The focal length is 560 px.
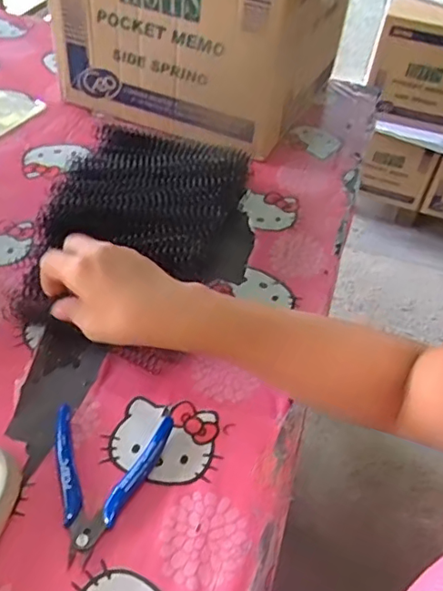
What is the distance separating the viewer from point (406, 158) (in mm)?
1864

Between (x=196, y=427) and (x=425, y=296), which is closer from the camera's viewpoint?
(x=196, y=427)

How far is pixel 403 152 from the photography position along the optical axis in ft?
6.09

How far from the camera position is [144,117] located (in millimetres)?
762

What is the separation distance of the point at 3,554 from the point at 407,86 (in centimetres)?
169.1

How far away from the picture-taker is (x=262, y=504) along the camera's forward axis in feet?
1.30

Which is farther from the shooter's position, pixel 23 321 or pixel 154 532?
pixel 23 321

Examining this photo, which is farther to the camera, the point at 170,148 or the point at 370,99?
the point at 370,99

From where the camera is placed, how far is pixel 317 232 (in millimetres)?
633

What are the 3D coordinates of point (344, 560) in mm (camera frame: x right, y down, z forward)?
(296, 637, 1311)

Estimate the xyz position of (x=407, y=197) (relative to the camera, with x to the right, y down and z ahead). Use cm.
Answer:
(63.2, -33.0, 194.3)

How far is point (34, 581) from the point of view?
348mm

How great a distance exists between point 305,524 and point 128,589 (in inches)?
41.70

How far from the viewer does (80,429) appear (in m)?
0.43

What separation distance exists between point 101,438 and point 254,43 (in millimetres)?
462

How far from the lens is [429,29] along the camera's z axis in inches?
65.22

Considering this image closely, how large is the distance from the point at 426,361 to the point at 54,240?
0.34 meters

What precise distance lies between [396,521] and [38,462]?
1.13 metres

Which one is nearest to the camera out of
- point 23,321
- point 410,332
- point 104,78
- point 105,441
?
point 105,441

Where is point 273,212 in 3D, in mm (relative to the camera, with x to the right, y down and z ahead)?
(59, -94, 656)

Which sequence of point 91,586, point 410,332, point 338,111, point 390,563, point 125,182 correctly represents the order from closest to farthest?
1. point 91,586
2. point 125,182
3. point 338,111
4. point 390,563
5. point 410,332

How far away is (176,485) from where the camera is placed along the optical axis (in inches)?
15.98

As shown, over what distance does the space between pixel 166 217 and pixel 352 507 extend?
102.9 centimetres
